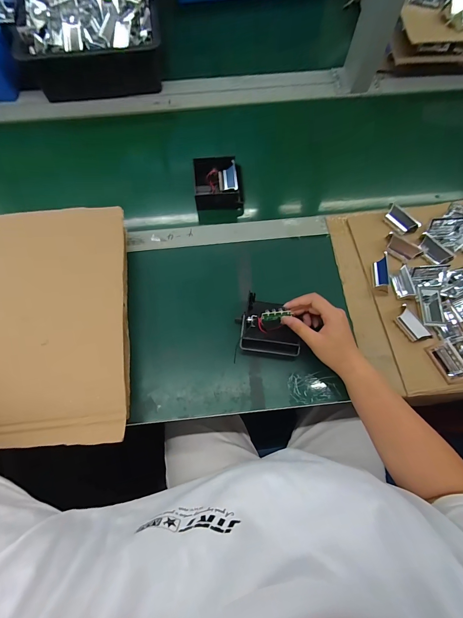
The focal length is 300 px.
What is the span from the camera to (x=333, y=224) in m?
0.56

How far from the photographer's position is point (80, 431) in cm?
38.5

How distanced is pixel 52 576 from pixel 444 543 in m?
0.32

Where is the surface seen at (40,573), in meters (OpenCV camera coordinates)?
(-0.131, 0.182, 0.187)

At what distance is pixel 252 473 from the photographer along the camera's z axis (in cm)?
31.8

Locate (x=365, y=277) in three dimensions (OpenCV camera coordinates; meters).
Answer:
(0.228, -0.049, 0.519)

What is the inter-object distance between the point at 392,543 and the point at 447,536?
0.225ft

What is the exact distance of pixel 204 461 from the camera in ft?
1.82

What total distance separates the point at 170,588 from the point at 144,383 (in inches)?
11.60

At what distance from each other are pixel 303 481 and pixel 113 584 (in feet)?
0.63

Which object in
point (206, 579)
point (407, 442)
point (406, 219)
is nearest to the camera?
point (206, 579)

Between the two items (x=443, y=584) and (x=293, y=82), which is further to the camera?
(x=293, y=82)

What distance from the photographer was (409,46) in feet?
2.24

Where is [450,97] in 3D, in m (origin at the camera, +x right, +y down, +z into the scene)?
(0.576, -0.545, 0.848)

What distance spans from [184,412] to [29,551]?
253 millimetres

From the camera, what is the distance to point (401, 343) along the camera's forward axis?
0.47 meters

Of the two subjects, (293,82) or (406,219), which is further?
(293,82)

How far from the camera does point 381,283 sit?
1.621 feet

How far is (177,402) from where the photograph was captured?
44.8 centimetres

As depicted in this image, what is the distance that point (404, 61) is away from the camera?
68.2 centimetres

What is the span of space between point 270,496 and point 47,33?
2.943 ft

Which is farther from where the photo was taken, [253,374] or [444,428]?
[444,428]

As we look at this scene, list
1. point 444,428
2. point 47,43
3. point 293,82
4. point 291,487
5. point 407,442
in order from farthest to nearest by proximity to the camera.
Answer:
point 444,428
point 293,82
point 47,43
point 407,442
point 291,487
